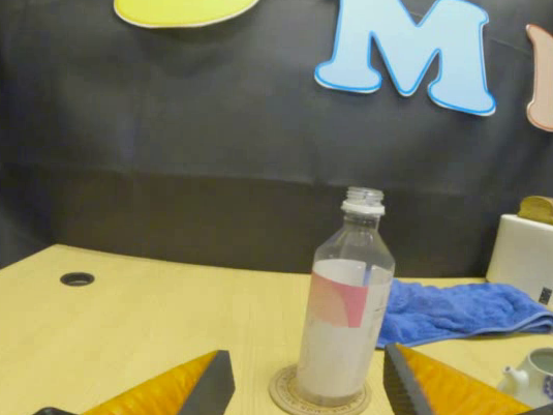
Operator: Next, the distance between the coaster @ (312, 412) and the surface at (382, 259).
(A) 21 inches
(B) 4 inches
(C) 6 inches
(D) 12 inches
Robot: C
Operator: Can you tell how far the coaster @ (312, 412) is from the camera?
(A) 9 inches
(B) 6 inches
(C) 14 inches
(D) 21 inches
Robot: A
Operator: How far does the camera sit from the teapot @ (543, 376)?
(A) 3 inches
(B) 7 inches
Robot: B
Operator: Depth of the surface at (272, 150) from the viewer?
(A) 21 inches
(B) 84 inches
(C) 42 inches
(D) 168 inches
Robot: A
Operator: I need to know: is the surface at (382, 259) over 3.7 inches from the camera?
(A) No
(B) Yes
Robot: B
